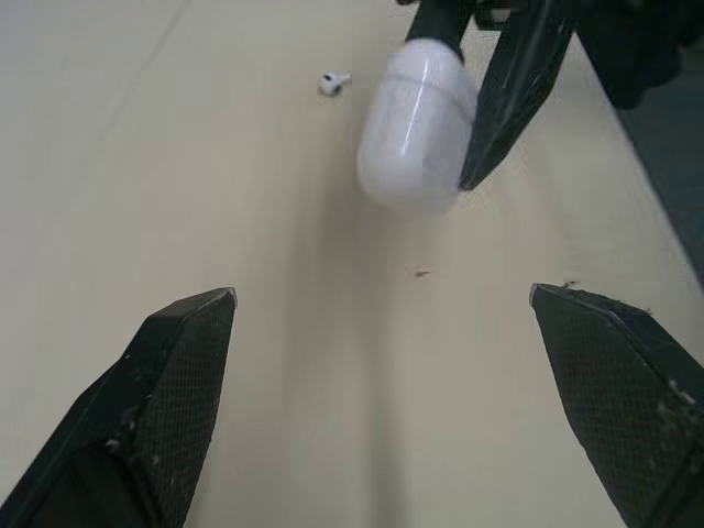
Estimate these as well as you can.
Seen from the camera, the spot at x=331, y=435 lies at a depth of 190 millimetres.
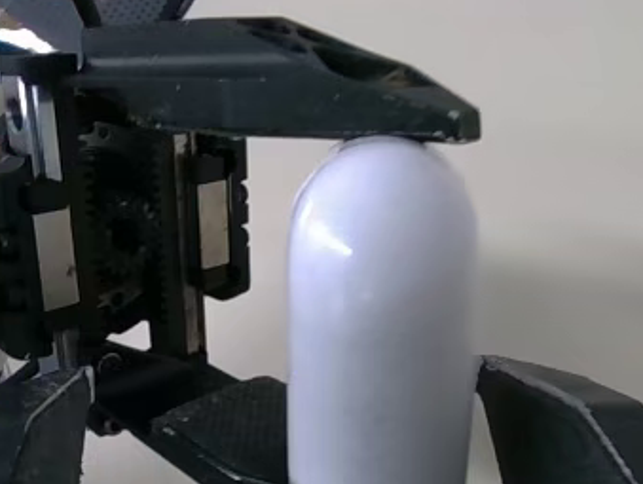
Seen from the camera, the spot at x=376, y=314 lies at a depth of 77 millimetres.
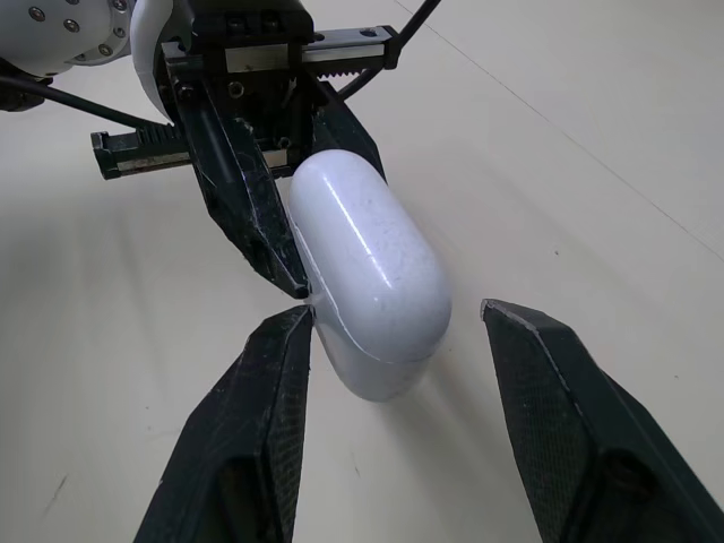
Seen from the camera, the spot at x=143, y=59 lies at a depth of 141 millimetres.
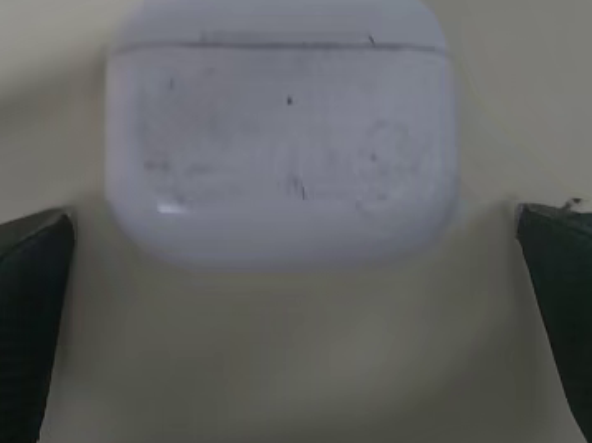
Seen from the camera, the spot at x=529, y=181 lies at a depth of 105 millimetres.
